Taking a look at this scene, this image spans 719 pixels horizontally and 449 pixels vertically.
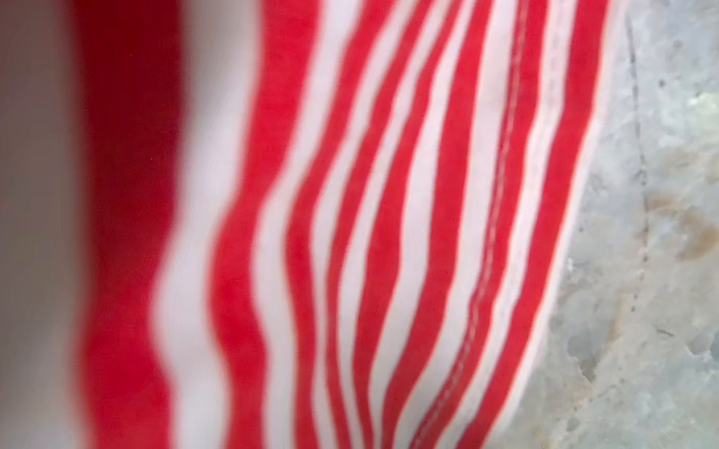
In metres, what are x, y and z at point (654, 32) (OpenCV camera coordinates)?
(0.058, -0.035, 0.081)

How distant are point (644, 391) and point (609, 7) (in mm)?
104

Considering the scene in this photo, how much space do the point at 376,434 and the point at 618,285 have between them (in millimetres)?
69

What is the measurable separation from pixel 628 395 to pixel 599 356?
22 mm

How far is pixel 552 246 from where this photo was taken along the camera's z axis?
0.319 ft

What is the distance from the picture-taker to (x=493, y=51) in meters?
0.08

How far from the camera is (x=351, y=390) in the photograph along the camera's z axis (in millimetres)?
101

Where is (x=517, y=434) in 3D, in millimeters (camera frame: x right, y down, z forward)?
(44, 55, 120)

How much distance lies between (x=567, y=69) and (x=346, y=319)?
64 millimetres

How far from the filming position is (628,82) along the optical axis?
84 millimetres

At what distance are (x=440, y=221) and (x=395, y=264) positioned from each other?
12 millimetres

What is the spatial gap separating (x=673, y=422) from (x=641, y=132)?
0.328 ft

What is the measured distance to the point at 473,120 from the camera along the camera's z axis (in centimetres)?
8.2

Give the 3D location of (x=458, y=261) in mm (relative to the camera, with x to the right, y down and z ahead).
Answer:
(22, 7, 94)

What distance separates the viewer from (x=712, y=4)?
81 millimetres

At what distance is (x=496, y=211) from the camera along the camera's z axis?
0.297 ft

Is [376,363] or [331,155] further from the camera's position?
[376,363]

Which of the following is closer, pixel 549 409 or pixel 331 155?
pixel 331 155

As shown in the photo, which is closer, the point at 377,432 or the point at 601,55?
the point at 601,55

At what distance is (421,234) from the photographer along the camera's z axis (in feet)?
0.29

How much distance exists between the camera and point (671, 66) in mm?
85
